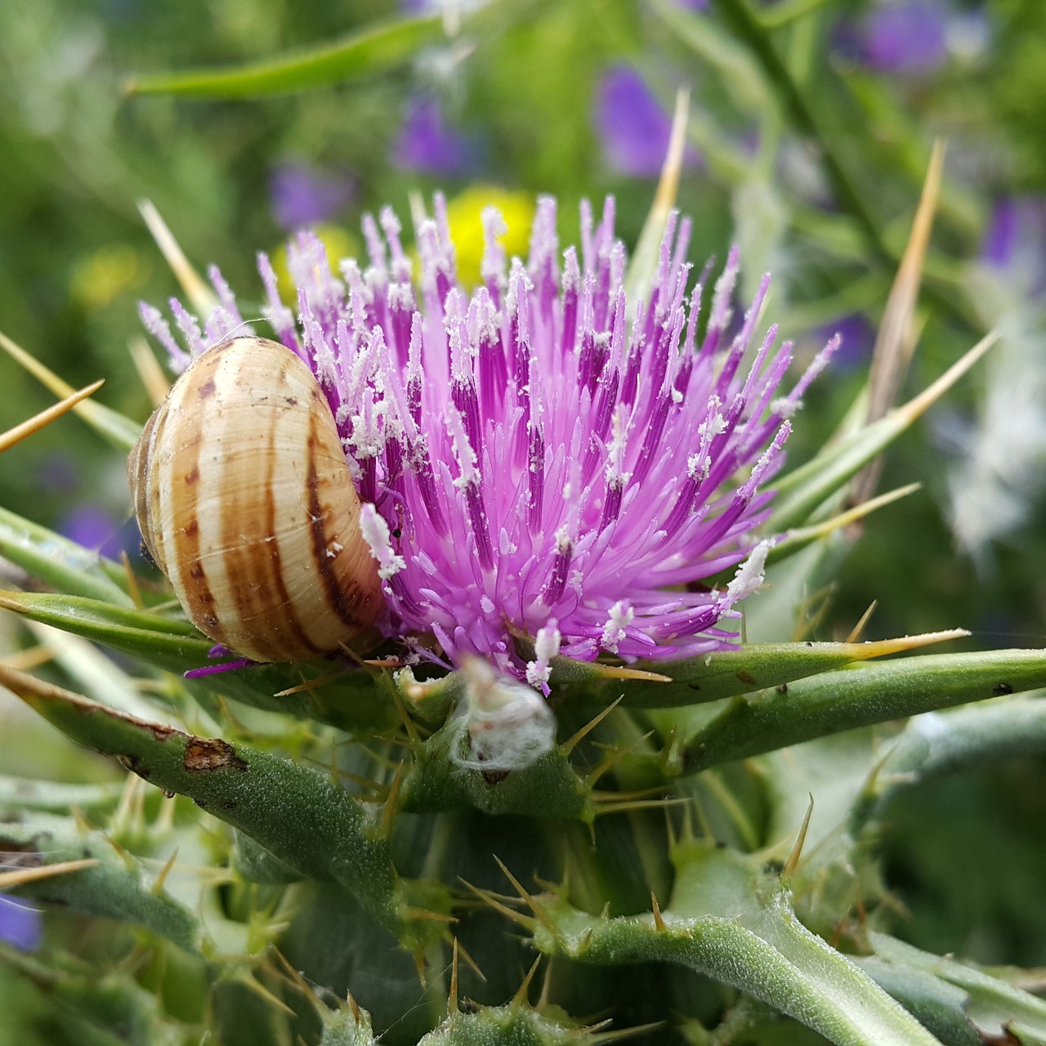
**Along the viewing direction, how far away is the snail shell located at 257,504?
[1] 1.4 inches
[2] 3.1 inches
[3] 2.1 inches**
[2]

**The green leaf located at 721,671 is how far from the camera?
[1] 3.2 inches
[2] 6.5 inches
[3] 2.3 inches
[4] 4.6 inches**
[1]

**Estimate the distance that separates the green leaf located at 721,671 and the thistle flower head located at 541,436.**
0.6 inches.

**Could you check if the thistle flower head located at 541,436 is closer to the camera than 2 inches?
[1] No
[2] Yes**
[1]

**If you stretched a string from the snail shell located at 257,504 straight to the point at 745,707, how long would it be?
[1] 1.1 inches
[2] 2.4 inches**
[1]

